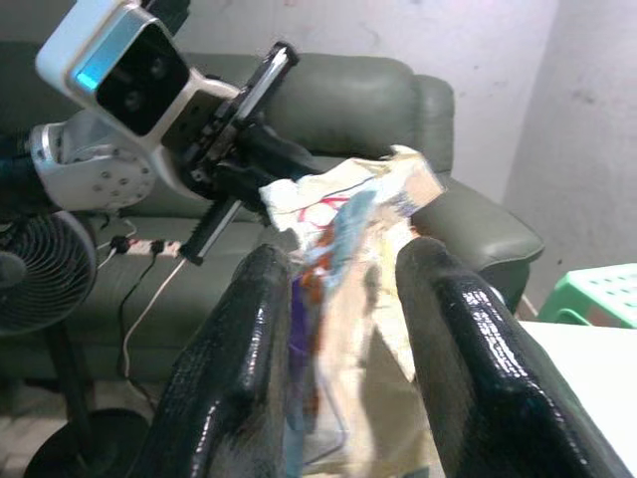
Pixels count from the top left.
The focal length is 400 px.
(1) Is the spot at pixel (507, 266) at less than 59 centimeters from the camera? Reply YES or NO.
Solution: NO.
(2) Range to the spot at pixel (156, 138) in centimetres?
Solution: 19.2 centimeters.
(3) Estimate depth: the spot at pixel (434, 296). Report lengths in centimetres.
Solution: 7.4 centimeters.
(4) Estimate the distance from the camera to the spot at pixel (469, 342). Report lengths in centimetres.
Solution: 6.3 centimeters.
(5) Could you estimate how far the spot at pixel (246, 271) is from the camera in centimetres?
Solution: 8.1 centimeters.
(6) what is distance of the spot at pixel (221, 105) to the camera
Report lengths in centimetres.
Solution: 21.0 centimeters.
